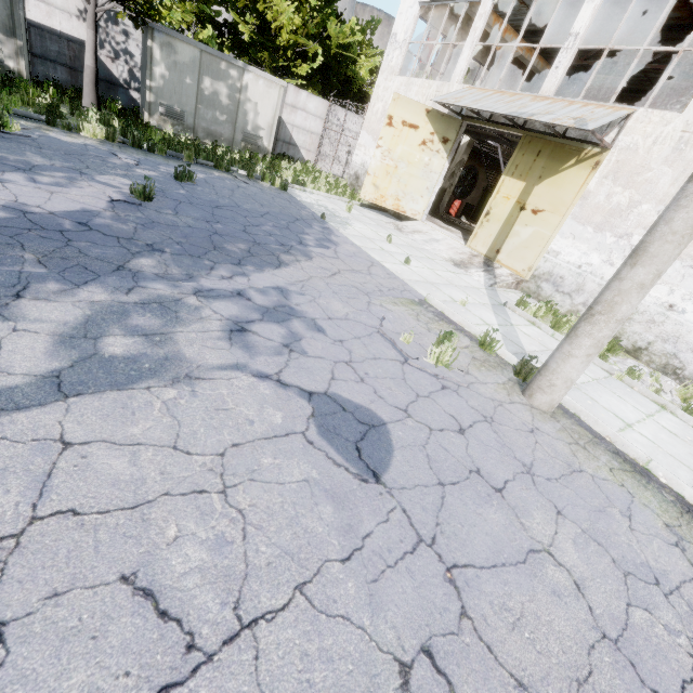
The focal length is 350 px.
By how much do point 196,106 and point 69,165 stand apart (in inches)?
393

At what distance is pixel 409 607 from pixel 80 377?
2.99 meters

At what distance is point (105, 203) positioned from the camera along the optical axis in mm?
6082

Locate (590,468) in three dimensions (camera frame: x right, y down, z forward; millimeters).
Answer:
(2948, 1471, 4184)

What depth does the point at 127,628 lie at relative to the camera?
1.69m

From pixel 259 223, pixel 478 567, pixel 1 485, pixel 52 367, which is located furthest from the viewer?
pixel 259 223

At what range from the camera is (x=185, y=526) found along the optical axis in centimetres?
215

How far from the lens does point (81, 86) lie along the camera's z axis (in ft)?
50.3

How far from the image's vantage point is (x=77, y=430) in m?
2.44

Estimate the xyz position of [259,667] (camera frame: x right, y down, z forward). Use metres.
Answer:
(-0.43, 1.60, 1.73)

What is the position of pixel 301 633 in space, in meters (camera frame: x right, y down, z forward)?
(-0.25, 1.57, 1.90)

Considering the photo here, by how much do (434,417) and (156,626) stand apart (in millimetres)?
3055

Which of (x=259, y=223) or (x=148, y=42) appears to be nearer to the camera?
(x=259, y=223)

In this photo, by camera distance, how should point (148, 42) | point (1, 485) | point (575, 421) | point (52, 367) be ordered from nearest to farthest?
point (1, 485)
point (52, 367)
point (575, 421)
point (148, 42)

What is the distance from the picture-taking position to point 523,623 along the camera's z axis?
2.35 m

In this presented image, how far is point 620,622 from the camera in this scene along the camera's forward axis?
102 inches

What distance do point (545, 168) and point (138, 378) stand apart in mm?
12708

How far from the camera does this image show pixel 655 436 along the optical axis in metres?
5.55

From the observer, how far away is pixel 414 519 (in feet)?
9.02

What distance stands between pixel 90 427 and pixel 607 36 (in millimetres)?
24484

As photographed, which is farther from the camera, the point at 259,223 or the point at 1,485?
the point at 259,223

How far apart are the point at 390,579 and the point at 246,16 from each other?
2455 centimetres

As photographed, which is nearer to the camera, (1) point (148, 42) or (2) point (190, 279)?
(2) point (190, 279)
